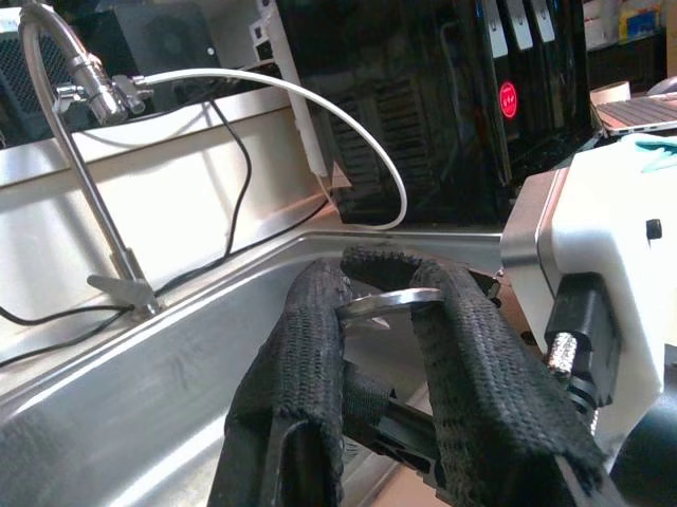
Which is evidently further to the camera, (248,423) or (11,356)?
(11,356)

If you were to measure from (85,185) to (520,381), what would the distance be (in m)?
0.527

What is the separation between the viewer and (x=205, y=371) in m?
0.547

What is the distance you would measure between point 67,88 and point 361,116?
33.3 cm

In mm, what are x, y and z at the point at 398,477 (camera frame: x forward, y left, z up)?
(219, -30, -115)

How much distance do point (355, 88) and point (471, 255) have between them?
0.849ft

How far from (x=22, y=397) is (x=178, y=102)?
16.71 inches

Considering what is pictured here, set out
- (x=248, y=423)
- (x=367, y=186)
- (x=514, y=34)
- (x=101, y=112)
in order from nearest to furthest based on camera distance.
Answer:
(x=248, y=423)
(x=101, y=112)
(x=514, y=34)
(x=367, y=186)

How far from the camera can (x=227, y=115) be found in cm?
62.5

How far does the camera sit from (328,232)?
652 millimetres

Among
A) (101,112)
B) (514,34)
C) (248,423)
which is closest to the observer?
(248,423)

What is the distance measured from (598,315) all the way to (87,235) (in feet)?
1.924

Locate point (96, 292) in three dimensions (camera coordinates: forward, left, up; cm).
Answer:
(55.0, 32.1, -4.5)

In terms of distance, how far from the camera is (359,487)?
8.65 inches

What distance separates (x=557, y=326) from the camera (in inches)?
3.51

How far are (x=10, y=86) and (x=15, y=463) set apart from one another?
1.449 ft

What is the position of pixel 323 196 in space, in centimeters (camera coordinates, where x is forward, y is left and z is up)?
(77.3, 3.3, 11.1)

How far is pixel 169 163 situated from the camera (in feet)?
1.956

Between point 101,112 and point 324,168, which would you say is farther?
point 324,168

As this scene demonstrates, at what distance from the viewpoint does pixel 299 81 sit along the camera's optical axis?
593 mm

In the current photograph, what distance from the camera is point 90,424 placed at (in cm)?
45.6

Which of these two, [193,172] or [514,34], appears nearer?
[514,34]

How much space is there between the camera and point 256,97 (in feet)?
2.150
